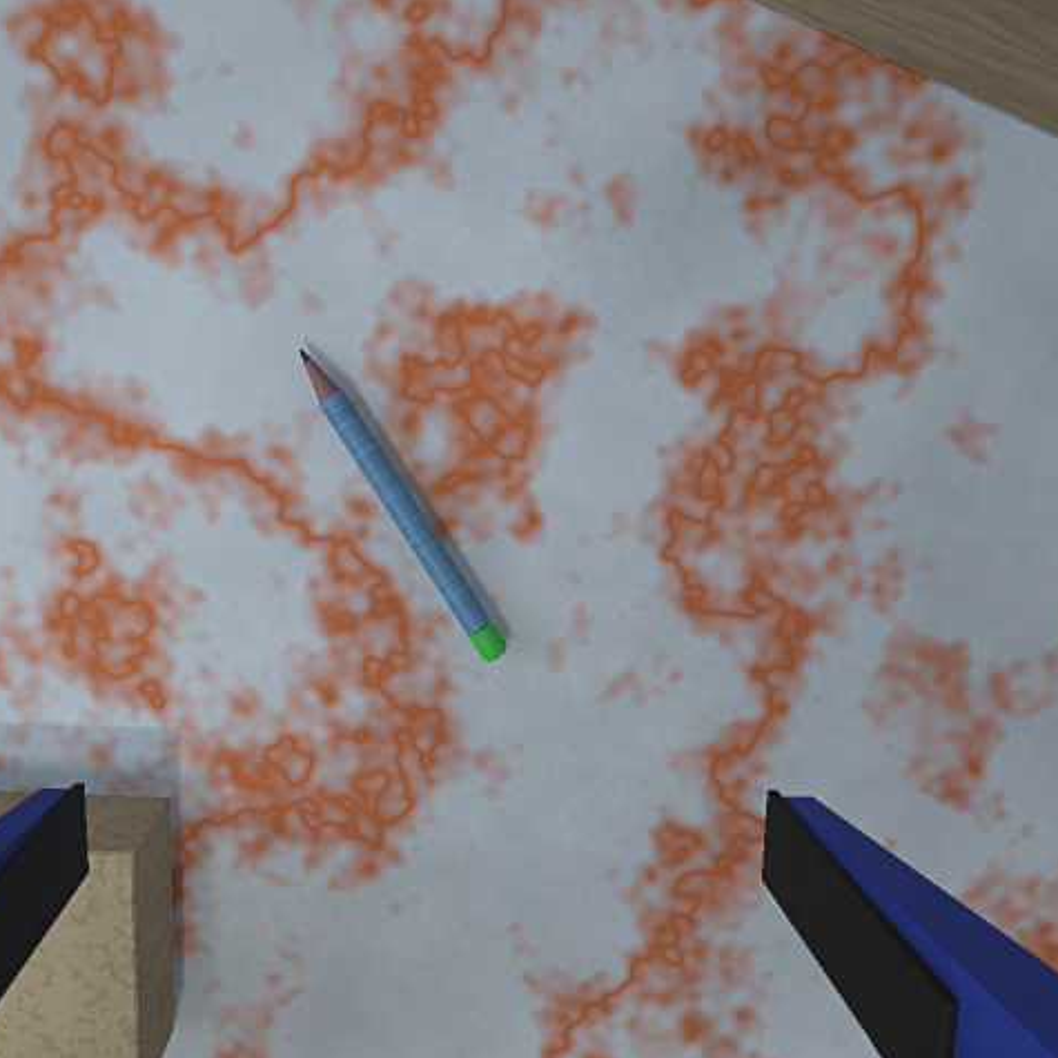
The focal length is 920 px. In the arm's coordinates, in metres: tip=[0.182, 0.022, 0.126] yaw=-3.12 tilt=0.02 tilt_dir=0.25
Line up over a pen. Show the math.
Pen: at (406, 513)
Going straight down, the gripper lands at: (435, 565)
Error right in the image ≈ -0.010 m
Error up in the image ≈ 0.015 m
Image right, in the arm's axes = (cos(yaw), sin(yaw)) = (cos(-3.12), sin(-3.12)) = (-1.000, -0.022)
Image up, in the arm's axes = (-sin(yaw), cos(yaw)) = (0.022, -1.000)
Move = error right · image right + error up · image up = -0.010 · (-1.000, -0.022) + 0.015 · (0.022, -1.000) = (0.010, -0.015) m
New position = tip + move = (0.182, 0.022) + (0.010, -0.015) = (0.192, 0.007) m
Length of the move = √(0.010² + (-0.015)²) = 0.018 m
Lined up before moving (within 0.02 m)? 0.018 < 0.02, so yes
